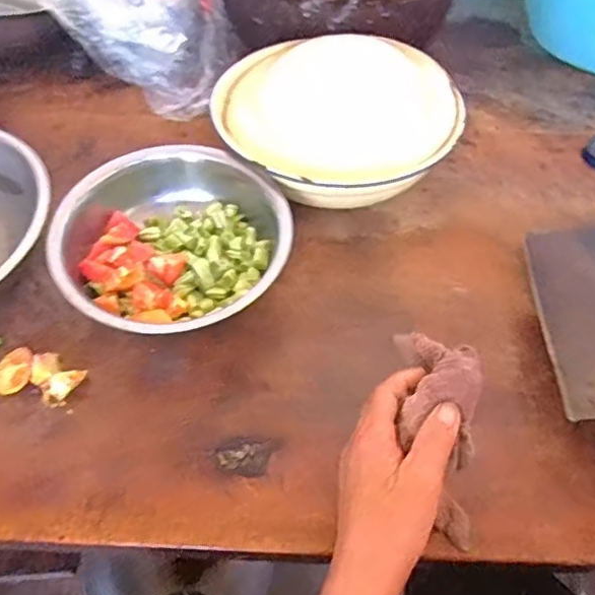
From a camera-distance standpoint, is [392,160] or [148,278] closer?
[148,278]

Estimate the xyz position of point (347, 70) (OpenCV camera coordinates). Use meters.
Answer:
(0.053, -0.239, 0.619)

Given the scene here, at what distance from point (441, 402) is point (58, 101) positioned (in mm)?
597

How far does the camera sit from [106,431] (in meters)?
0.468

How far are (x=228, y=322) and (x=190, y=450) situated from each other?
119 millimetres

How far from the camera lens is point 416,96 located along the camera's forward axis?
23.44 inches

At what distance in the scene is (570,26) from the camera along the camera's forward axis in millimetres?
758

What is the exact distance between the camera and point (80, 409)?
0.478 meters

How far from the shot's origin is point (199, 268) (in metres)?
0.518

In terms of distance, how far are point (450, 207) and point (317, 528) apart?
13.87 inches

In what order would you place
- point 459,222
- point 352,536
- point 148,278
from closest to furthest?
point 352,536 → point 148,278 → point 459,222

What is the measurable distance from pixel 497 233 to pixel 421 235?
3.10 inches

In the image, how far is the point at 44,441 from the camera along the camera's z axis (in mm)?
466

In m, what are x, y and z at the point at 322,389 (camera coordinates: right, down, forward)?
(0.021, 0.077, 0.485)

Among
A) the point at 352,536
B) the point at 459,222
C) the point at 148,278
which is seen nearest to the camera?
the point at 352,536

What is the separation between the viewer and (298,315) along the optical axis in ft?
1.731

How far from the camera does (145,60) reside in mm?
717

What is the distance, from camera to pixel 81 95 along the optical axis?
725 mm

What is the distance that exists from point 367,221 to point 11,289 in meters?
0.343

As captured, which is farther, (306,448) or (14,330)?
(14,330)

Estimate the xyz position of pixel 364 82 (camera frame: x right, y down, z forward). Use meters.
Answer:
(0.070, -0.225, 0.614)

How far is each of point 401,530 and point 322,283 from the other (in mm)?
273

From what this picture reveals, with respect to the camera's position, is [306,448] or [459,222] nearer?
[306,448]
